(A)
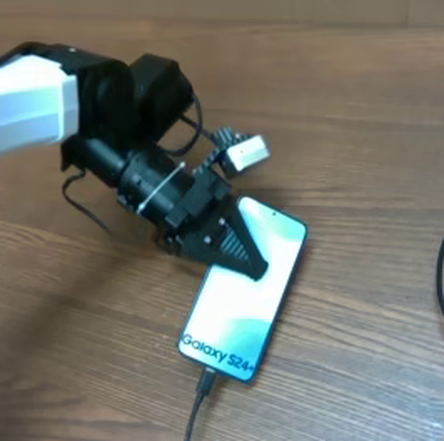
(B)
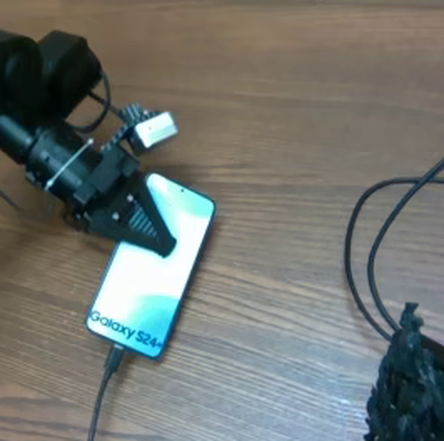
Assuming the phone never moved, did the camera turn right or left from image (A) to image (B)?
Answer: right
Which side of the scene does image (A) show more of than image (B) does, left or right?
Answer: left
